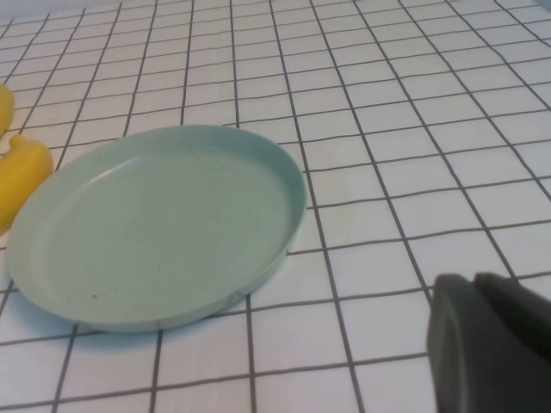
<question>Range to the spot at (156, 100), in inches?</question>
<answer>~19.4 in</answer>
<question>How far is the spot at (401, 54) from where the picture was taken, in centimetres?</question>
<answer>~50.8 cm</answer>
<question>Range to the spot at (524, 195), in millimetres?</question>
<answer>~334 mm</answer>
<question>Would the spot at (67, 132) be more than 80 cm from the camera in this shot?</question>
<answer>Nope</answer>
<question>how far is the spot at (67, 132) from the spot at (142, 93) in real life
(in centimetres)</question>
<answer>~8.3 cm</answer>
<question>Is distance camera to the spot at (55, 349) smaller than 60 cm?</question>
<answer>Yep</answer>
